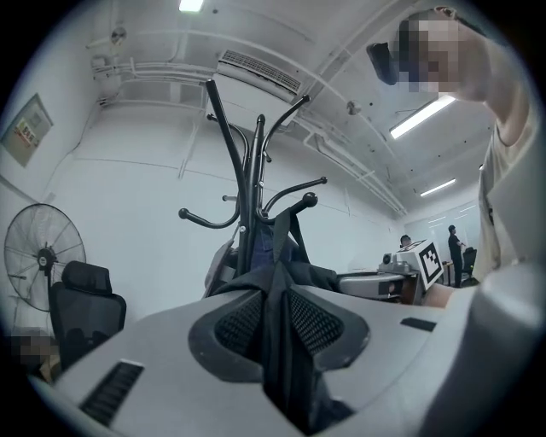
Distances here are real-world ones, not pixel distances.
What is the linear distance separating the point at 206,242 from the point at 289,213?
1092 millimetres

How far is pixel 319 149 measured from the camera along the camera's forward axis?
5.409 feet

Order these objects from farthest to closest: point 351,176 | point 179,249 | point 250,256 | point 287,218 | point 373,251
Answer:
point 351,176
point 373,251
point 179,249
point 250,256
point 287,218

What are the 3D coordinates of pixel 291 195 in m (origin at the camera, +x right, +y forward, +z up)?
(0.230, 1.709, 0.330)

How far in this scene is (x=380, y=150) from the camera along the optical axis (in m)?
2.33

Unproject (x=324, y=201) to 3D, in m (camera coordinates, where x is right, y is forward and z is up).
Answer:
(0.818, 2.004, 0.286)

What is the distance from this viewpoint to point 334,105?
161.9 cm

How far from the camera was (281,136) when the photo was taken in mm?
1950

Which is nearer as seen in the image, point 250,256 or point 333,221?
point 250,256

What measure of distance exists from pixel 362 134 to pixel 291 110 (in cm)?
289.0

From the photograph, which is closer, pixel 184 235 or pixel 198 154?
pixel 184 235

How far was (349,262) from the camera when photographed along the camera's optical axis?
1.89m

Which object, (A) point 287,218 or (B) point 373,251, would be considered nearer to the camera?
(A) point 287,218

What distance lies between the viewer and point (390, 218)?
134.80 inches

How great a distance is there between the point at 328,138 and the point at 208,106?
1549mm

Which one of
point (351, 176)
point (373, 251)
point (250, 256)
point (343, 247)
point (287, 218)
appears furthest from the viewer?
point (351, 176)

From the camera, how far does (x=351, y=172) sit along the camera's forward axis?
2055 millimetres

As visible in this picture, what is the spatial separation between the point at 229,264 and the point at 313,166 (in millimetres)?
2307

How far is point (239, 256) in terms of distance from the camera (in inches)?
7.73

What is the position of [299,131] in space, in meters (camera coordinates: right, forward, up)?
(0.423, 1.935, 1.521)

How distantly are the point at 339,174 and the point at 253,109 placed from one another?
6.835ft

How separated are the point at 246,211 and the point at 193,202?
1117mm

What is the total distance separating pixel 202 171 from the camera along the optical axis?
3.909 feet
